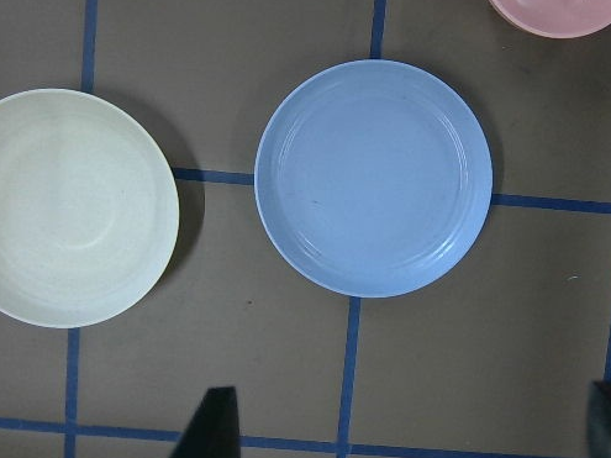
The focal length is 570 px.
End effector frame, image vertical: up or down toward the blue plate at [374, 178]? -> up
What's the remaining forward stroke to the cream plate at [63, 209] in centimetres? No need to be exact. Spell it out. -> thirty-four centimetres
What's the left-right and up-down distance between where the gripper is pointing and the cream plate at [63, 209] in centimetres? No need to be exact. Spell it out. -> left by twenty-eight centimetres, up by zero centimetres
